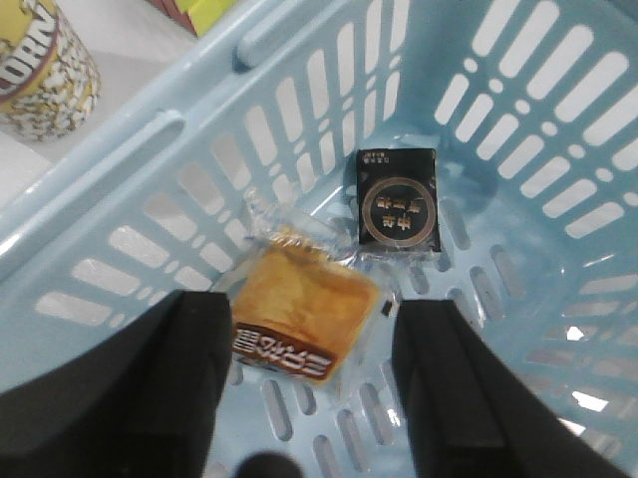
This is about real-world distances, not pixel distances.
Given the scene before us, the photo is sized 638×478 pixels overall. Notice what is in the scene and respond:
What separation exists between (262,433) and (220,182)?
17.4 cm

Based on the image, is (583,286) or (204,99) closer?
(204,99)

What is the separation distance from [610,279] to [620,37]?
0.544ft

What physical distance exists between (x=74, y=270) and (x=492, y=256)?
263mm

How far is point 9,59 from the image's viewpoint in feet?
0.930

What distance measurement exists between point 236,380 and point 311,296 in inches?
3.35

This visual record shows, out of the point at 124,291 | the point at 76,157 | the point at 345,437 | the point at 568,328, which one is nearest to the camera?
the point at 76,157

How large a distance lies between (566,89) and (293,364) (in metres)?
0.208

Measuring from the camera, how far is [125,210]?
0.195 metres

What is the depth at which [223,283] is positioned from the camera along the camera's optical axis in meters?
0.329

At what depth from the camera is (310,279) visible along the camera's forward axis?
0.296 m

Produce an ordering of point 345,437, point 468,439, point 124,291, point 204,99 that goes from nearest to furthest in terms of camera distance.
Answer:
point 468,439 < point 204,99 < point 124,291 < point 345,437

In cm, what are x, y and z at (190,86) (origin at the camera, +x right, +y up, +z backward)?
(-4.9, 5.0, -18.7)

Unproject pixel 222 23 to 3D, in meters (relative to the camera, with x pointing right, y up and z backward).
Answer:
(-0.037, 0.073, -0.186)

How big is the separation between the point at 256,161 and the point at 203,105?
0.061 meters

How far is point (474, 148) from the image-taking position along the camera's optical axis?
33.7cm

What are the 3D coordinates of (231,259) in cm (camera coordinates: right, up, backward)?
(-5.8, -2.8, -32.4)

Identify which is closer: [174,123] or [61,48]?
[174,123]

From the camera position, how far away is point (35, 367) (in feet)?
0.676

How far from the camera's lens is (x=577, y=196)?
29.4 cm

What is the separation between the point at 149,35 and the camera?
0.399m

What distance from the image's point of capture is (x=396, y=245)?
0.319m

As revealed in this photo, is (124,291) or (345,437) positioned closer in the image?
(124,291)
